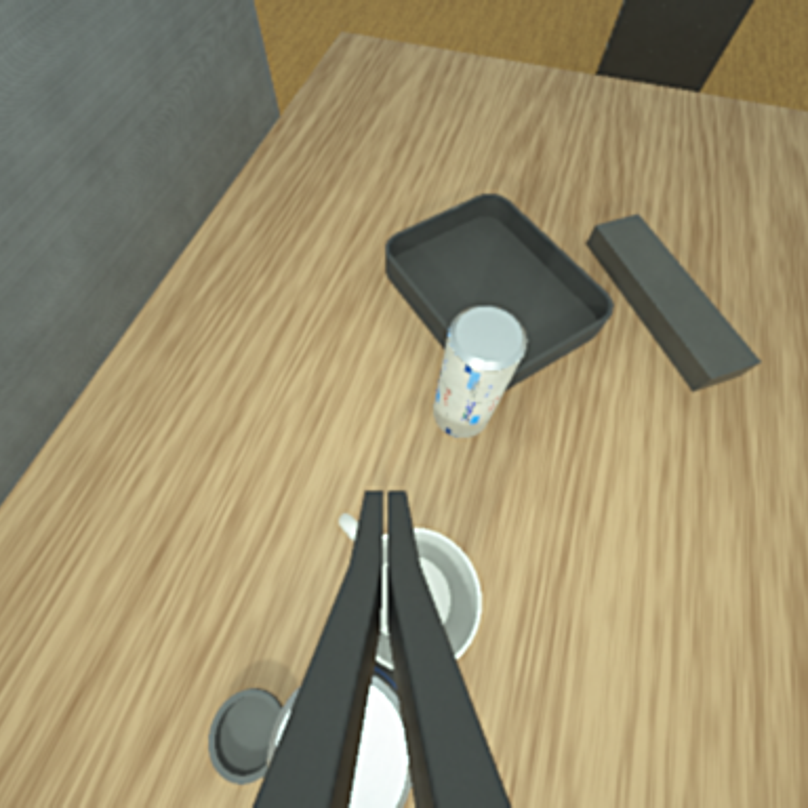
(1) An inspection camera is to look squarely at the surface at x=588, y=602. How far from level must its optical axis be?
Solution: Roughly 90 degrees
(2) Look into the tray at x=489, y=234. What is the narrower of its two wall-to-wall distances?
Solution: Roughly 15.5 centimetres
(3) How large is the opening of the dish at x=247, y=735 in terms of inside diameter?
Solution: Roughly 4.5 centimetres
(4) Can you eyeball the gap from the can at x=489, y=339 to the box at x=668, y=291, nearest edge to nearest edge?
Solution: Roughly 19.7 centimetres
